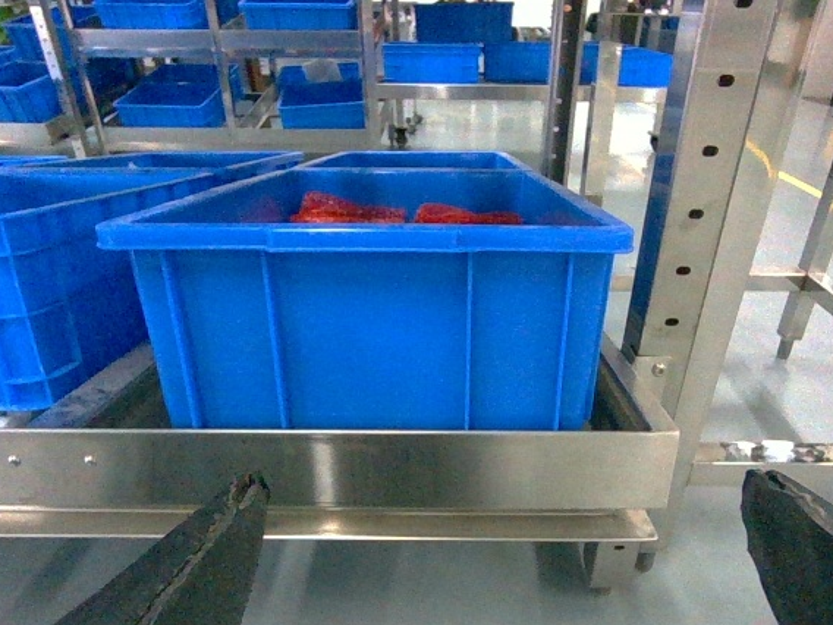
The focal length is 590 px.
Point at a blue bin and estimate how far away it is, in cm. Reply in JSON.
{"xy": [286, 326], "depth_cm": 41.7}
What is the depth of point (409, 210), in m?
0.85
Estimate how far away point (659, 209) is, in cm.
50.5
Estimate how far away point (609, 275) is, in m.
0.42
